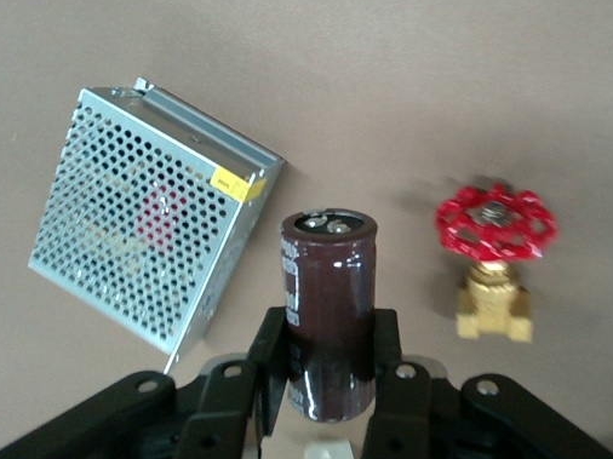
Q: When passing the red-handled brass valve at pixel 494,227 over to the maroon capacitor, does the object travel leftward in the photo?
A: yes
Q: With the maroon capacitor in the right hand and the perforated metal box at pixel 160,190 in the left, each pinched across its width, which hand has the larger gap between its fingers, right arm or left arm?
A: left arm
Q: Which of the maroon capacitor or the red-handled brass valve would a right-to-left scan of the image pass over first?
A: the red-handled brass valve
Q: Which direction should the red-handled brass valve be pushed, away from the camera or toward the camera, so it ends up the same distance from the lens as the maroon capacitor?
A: toward the camera
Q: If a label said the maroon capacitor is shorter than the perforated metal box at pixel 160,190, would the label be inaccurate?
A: no
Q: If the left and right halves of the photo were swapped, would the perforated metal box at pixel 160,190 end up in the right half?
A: yes
